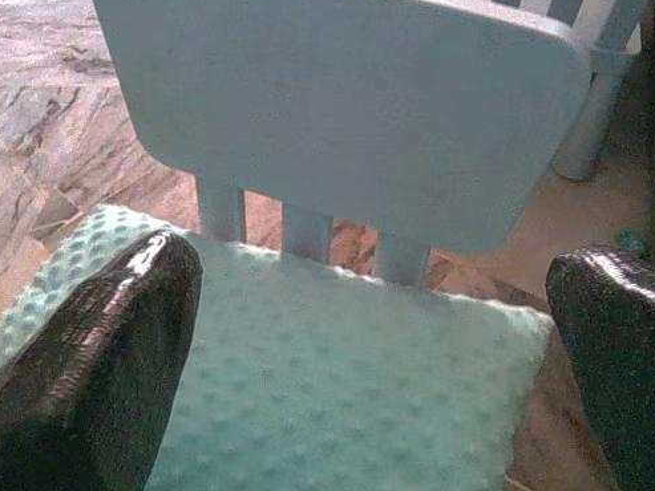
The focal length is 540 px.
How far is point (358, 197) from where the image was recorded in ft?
1.499

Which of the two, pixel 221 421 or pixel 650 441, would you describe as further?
pixel 221 421

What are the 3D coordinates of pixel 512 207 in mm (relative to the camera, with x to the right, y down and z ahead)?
(140, -29, 406)

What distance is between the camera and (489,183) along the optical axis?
40.1cm

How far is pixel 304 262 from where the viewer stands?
1.571 feet

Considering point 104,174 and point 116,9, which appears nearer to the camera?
point 116,9

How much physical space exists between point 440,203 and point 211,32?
0.722 ft

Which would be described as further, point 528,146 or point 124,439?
point 528,146

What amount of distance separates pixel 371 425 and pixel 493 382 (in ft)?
0.310

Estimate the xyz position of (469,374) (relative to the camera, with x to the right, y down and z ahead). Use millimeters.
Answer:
(102, 92, 385)

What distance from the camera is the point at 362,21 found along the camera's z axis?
0.359 metres

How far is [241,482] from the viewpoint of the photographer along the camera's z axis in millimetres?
354

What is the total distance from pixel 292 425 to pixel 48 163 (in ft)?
3.593

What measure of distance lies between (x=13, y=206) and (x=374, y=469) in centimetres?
108.6

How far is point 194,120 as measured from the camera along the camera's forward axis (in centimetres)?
46.9

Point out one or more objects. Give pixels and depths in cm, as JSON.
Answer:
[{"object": "pillow", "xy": [334, 425], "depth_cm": 36.2}]

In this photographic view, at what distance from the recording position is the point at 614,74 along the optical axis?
37.10 inches

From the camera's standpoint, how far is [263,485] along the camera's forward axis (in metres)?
0.351
